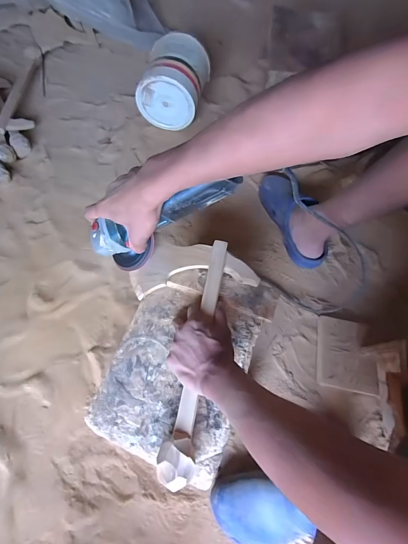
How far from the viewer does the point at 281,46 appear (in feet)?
2.87

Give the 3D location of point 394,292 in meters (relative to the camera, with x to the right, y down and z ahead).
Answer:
(0.451, 0.048, 0.762)

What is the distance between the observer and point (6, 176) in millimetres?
752

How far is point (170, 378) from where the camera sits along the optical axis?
1.566 ft

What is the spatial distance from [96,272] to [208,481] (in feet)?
1.58

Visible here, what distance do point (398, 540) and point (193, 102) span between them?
91.9cm

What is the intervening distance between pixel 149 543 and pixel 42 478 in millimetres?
219

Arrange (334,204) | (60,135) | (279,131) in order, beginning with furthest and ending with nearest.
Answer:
(60,135), (334,204), (279,131)

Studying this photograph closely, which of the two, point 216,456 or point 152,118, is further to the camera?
point 152,118

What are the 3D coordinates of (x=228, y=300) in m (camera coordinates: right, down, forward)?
(0.039, 0.049, 0.530)

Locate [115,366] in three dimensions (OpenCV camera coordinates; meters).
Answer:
(-0.148, 0.153, 0.479)

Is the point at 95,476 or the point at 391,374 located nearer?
the point at 391,374

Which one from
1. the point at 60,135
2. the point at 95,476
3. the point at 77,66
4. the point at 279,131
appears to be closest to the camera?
the point at 279,131

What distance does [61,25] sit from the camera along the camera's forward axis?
3.165ft

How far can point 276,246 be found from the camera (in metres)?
0.79

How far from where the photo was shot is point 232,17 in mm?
1114

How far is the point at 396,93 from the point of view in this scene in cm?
23.5

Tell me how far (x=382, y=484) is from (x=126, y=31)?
4.129 feet

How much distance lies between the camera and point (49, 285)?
67.8cm

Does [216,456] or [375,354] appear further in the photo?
[375,354]

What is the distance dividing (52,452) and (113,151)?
77.9 centimetres

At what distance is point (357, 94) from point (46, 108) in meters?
0.98

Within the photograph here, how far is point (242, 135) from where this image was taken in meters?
0.29
